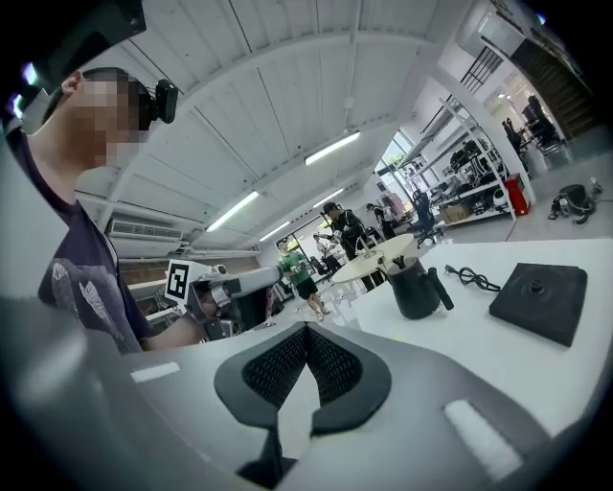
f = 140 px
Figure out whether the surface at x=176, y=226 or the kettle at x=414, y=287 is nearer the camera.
the kettle at x=414, y=287
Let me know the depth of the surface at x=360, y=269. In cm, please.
128.1 centimeters
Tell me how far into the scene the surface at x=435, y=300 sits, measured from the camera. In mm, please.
311 millimeters
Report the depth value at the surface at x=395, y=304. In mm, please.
480 millimeters
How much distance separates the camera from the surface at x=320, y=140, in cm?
233.5 centimeters
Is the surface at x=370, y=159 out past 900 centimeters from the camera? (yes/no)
no
